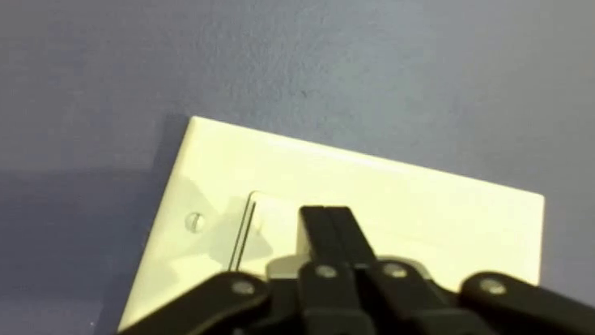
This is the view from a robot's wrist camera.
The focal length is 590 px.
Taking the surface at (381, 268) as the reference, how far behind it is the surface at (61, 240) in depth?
7.7 cm
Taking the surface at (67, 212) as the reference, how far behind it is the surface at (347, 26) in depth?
3.7 cm
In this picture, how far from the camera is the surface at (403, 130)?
23.8 cm
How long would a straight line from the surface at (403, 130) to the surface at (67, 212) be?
13.2 cm
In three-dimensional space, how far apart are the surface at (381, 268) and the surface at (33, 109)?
15.5 cm
